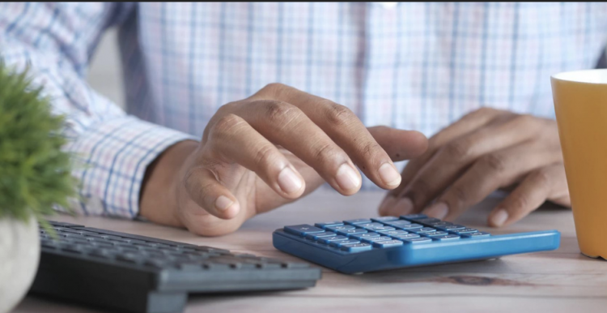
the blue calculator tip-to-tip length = 14.5 centimeters
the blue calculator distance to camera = 48.2 centimeters
